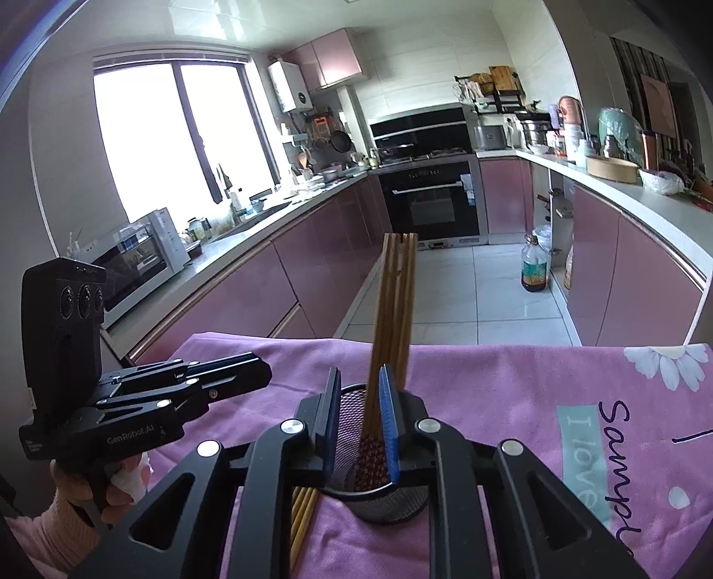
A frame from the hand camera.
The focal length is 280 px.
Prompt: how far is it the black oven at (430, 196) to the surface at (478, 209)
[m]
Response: roughly 0.40 m

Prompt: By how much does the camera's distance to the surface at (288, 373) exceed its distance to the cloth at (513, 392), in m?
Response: roughly 0.12 m

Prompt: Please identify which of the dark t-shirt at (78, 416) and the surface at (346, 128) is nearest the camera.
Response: I can't spot any dark t-shirt.

